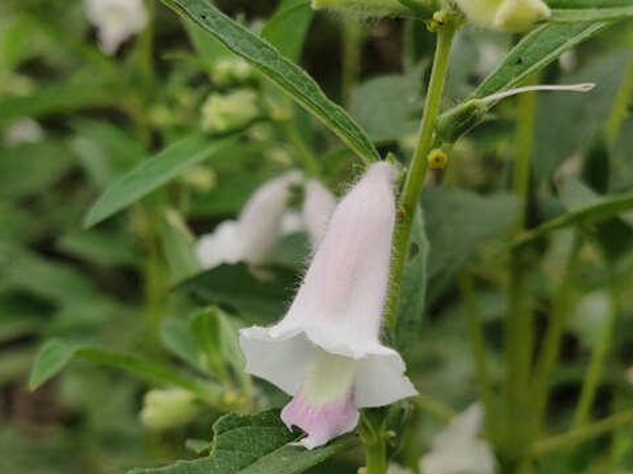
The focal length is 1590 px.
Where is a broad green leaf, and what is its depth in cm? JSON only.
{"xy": [109, 357], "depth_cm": 19.7}
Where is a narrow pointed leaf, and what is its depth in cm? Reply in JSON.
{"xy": [154, 174], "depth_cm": 21.4}
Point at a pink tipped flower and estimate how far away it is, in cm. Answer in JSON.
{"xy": [338, 321], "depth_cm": 18.0}
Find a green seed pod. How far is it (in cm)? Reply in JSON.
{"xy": [459, 121], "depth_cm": 17.3}
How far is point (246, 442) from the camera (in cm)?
17.7
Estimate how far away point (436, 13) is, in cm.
17.1
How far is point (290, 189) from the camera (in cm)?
24.9
